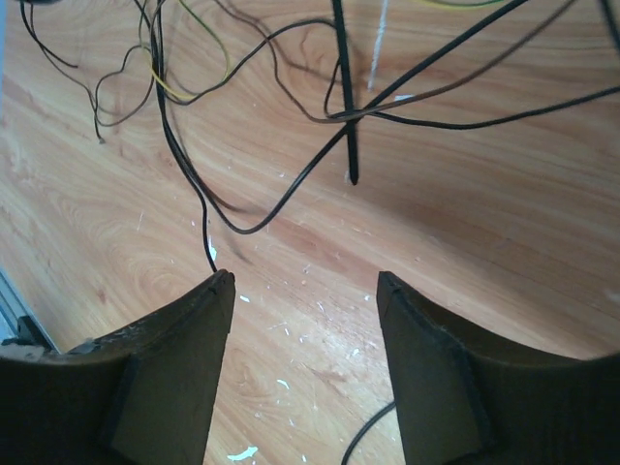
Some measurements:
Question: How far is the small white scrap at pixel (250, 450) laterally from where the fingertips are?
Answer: I'd say 3.1 centimetres left.

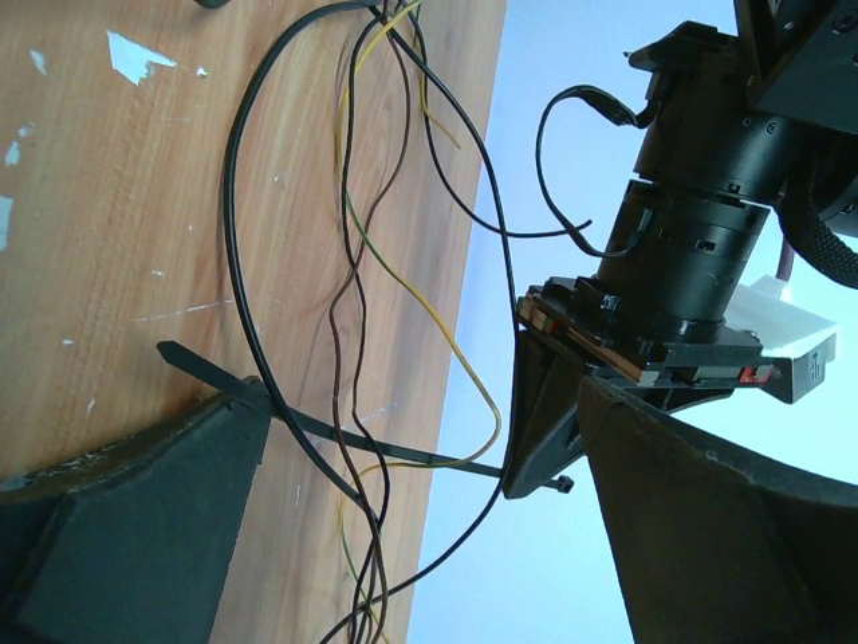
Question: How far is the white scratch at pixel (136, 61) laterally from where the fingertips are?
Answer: I'd say 5.0 centimetres left.

